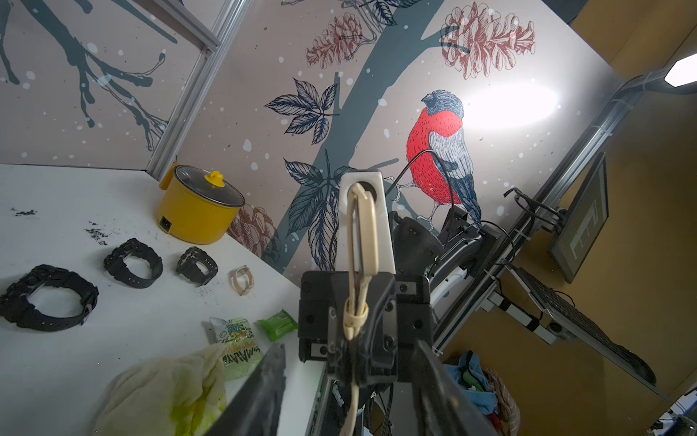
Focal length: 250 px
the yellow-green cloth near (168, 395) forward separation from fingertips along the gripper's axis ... 3.5 in
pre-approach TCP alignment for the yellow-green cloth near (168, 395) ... 7.5 in to the left; 7.6 in down
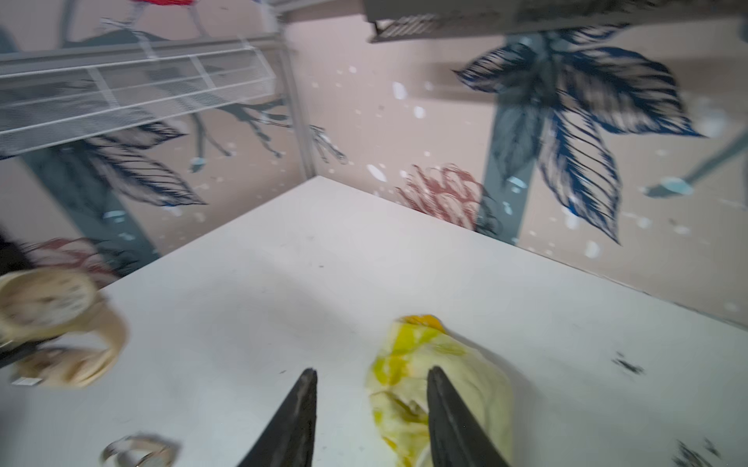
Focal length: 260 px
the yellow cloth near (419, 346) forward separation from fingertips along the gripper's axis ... 6.3 in
